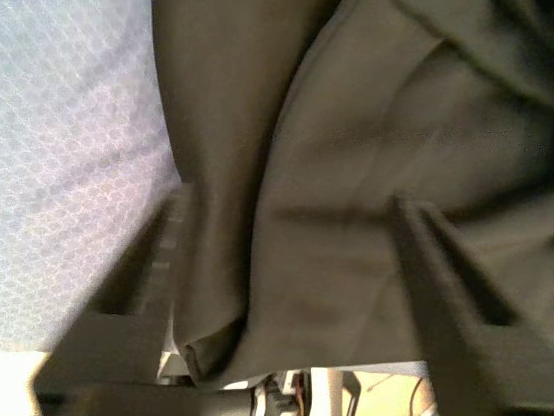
**Would you say the black fabric near (x=356, y=139) sits under 19 cm away from the camera?**
no

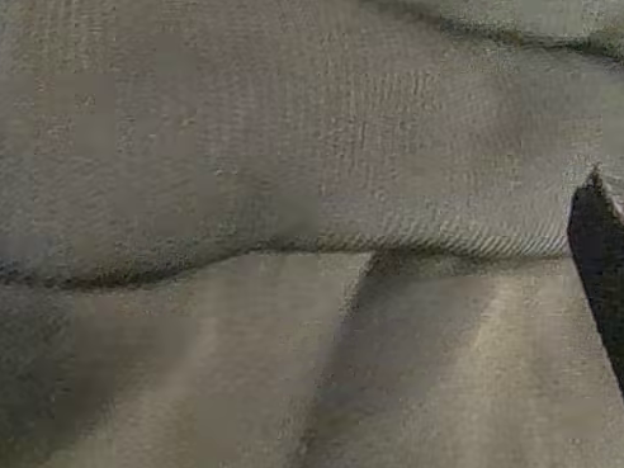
**Would you say the spot at pixel (x=590, y=15) sits under 40 cm away from the camera?**
yes

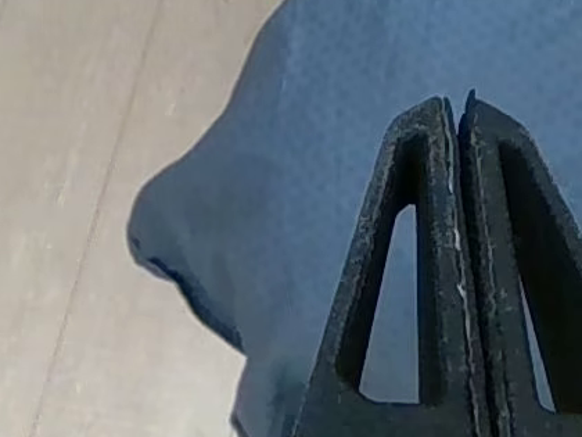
**Would you say the spot at pixel (x=21, y=143) sits under 60 cm away from the camera?**
no

